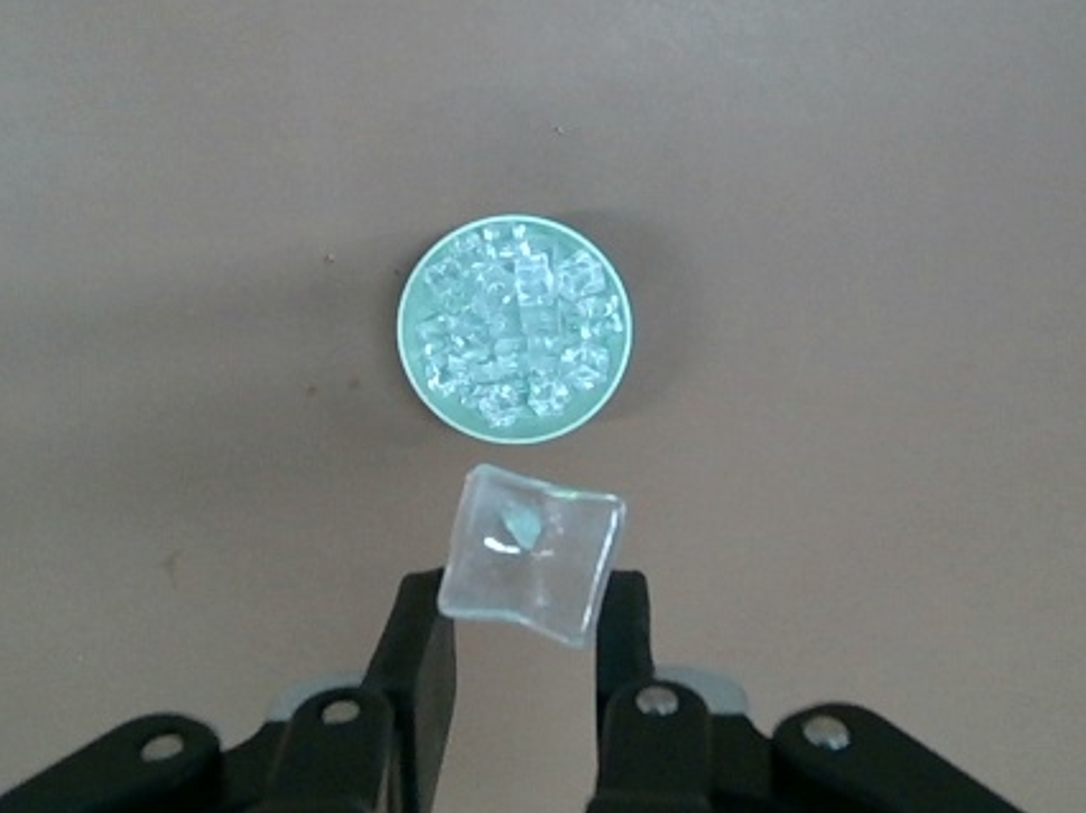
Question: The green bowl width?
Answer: Around 5.3 inches, I'd say.

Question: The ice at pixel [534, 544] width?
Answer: Around 1.1 inches, I'd say.

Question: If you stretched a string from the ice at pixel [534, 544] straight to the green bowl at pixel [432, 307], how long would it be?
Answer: Straight line: 16.4 inches.

